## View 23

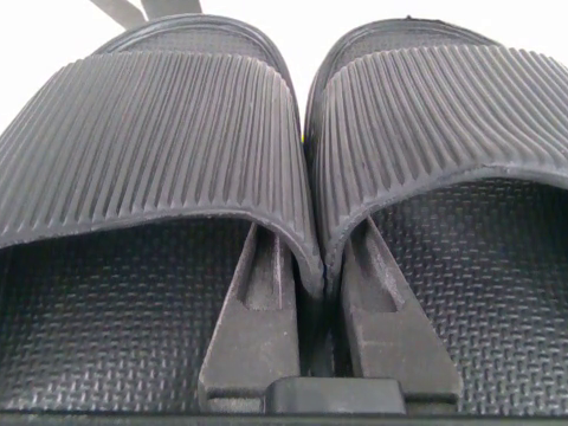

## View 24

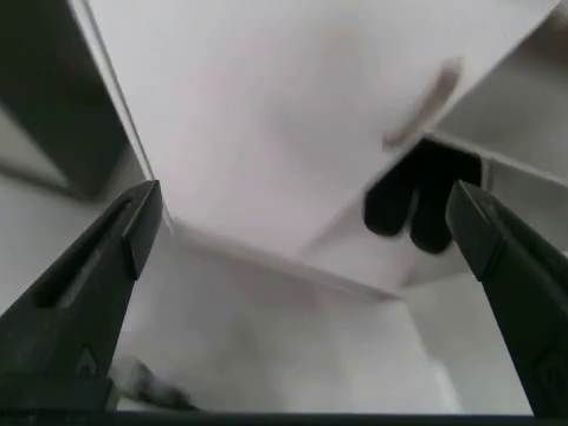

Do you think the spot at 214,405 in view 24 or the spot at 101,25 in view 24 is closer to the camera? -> spot at 101,25 in view 24
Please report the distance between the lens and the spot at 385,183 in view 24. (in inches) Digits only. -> 23.5
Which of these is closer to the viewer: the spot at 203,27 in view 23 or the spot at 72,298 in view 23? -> spot at 72,298 in view 23
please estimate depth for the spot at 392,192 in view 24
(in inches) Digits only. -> 23.1
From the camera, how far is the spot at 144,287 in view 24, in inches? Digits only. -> 32.7
